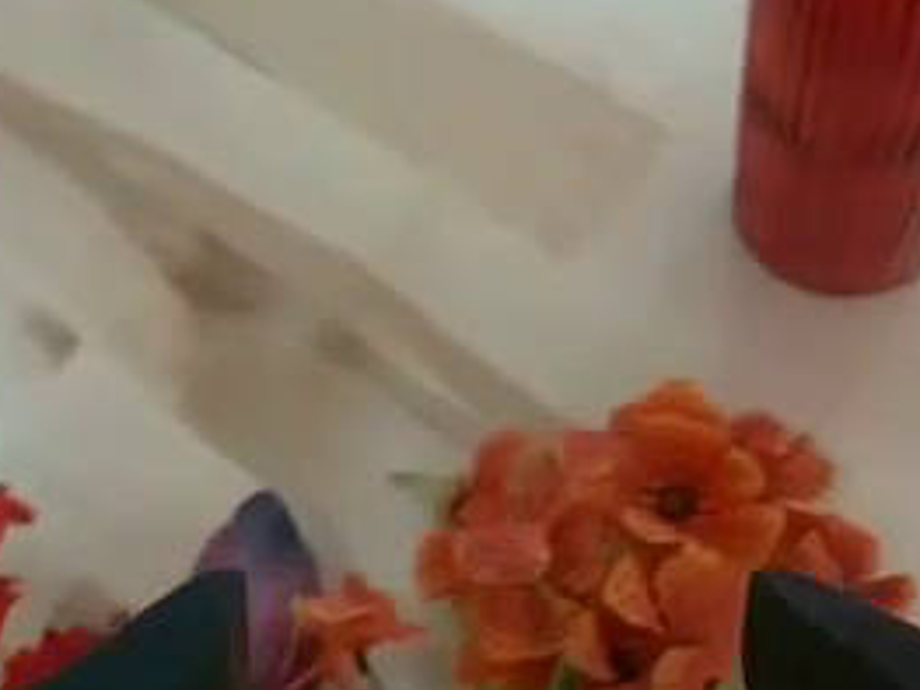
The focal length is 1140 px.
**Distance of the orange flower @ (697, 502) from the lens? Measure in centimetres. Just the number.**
20.4

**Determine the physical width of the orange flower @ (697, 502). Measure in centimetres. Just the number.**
2.4

